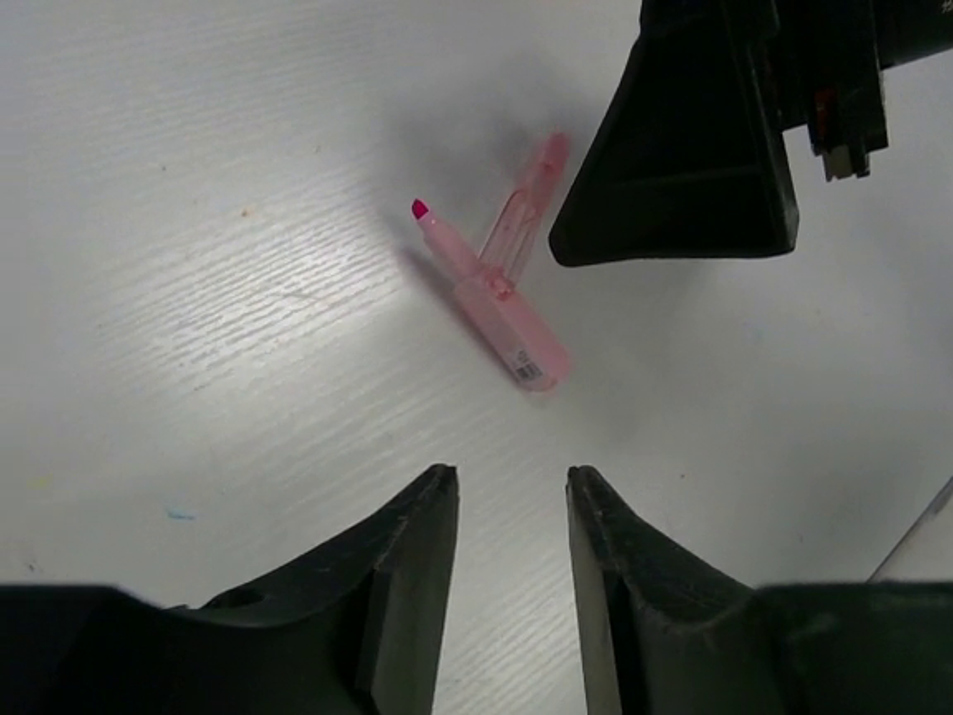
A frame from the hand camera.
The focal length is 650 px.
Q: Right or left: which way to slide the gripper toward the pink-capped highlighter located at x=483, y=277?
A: Left.
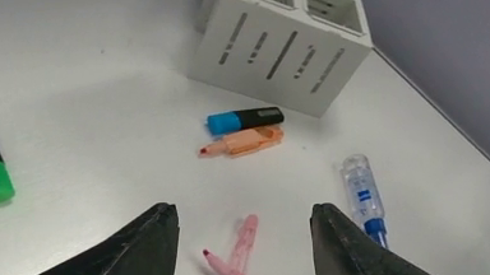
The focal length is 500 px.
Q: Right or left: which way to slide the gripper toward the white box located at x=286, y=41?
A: Right.
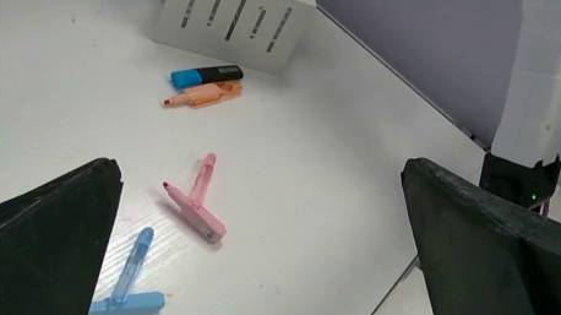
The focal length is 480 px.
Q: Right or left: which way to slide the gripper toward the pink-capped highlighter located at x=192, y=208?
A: Left.
